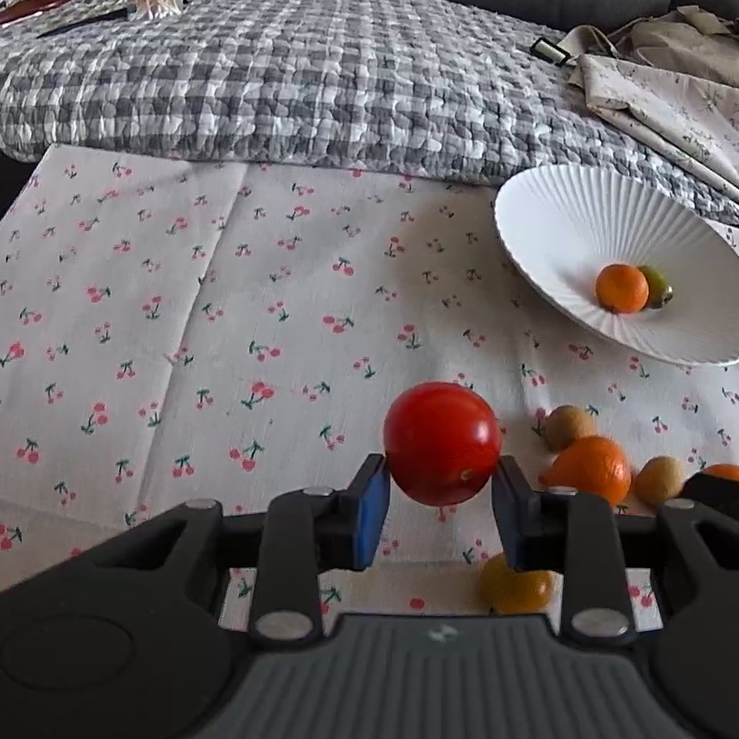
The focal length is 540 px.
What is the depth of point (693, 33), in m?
0.671
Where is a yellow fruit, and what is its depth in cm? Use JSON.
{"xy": [514, 585], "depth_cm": 20.4}
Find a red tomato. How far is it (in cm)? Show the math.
Position in the image: (443, 443)
Opposite edges: (428, 382), (457, 504)
Size in the image = sqrt((457 - 428)^2 + (504 - 382)^2) = 125 px
Real size ≈ 3.4 cm
Depth = focal length * real size / size in the image = 540 * 3.4 / 125 = 14.7 cm
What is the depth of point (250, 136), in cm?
38.4
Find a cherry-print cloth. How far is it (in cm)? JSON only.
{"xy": [161, 326], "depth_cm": 27.7}
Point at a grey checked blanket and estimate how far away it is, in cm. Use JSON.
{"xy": [305, 66], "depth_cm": 40.5}
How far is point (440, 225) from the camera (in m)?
0.388
